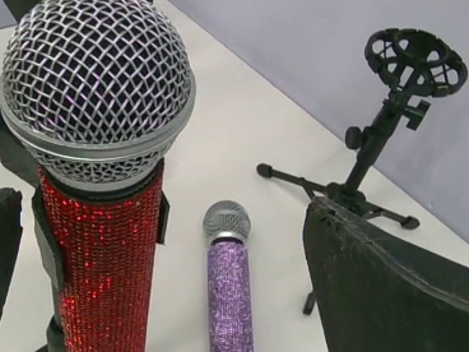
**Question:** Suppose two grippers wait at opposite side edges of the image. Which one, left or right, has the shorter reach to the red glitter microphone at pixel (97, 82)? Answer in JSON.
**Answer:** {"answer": "left"}

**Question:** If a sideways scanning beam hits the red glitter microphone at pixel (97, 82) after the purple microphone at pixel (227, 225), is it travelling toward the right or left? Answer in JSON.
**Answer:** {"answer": "left"}

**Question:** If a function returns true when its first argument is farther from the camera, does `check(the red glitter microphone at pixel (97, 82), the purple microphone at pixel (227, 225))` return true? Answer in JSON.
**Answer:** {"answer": "no"}

